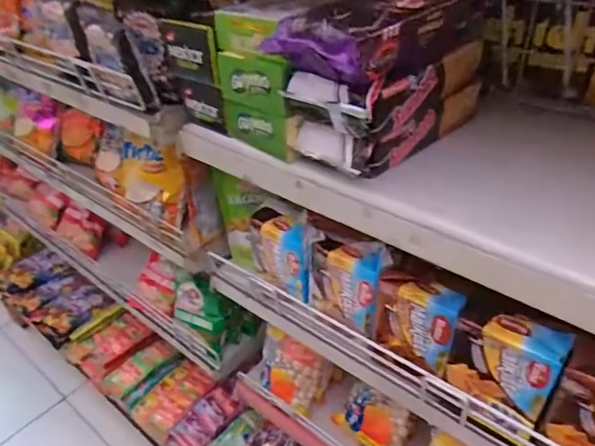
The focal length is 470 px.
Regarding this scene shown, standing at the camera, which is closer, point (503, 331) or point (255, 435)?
point (503, 331)

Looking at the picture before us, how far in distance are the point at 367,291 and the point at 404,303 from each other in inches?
1.61

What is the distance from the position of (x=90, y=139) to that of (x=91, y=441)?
84.3cm

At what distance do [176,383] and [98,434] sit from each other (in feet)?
1.169

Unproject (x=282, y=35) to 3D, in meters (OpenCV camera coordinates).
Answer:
(-0.011, -0.134, 0.349)

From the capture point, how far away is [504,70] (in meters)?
0.521

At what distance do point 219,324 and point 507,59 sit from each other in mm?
560

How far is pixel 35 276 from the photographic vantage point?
1278 millimetres

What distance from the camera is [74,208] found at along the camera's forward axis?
103.6cm

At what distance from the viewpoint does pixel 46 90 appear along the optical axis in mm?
699

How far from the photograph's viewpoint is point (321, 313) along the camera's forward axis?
50.8 centimetres

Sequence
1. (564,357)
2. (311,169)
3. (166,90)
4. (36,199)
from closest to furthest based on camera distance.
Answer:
(564,357) < (311,169) < (166,90) < (36,199)

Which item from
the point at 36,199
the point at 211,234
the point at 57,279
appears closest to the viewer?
the point at 211,234

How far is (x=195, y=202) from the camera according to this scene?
626 millimetres

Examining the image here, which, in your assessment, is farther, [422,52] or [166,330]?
[166,330]

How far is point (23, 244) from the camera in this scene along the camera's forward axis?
4.679ft

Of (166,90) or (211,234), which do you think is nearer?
(166,90)

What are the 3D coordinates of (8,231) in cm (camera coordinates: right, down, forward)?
(-86.0, 2.8, 139.5)

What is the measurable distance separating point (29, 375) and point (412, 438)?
1.362m

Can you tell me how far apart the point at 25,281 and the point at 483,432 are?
1240 mm

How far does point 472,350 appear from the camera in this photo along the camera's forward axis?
1.266 feet

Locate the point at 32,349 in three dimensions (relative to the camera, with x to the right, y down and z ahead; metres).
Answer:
(-0.864, 0.413, 1.503)

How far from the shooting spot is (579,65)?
0.483 meters
